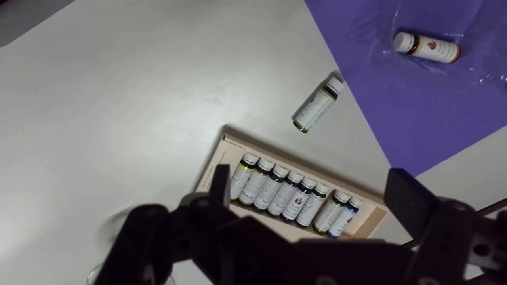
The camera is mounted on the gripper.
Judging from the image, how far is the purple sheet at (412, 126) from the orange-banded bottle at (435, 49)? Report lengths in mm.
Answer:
~115mm
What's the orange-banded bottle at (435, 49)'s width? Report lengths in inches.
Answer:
1.0in wide.
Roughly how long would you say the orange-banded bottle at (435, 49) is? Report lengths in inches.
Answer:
Around 3.3in long.
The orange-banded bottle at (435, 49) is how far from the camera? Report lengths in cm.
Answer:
Close to 35.0cm.
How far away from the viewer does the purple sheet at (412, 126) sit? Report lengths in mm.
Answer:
Somewhere near 422mm.
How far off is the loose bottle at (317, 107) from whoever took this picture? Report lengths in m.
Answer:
The loose bottle at (317, 107) sits about 0.373m away.
